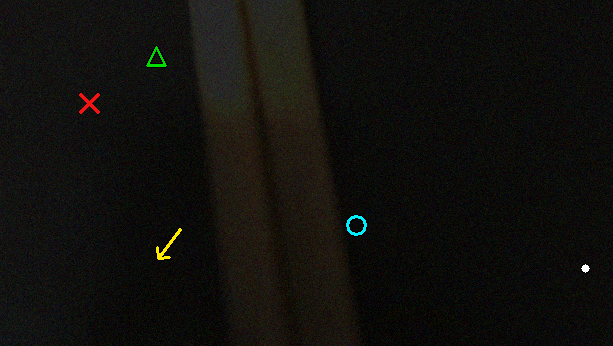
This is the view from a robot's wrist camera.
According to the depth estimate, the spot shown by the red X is 0.108 m from the camera.
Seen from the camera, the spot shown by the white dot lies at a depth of 0.098 m.
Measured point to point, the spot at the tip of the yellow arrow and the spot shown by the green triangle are 0.027 m apart.
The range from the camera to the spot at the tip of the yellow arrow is 0.104 m.
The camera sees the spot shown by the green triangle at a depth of 0.107 m.
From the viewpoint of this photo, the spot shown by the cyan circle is 0.102 m away.
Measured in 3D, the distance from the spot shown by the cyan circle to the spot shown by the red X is 0.040 m.
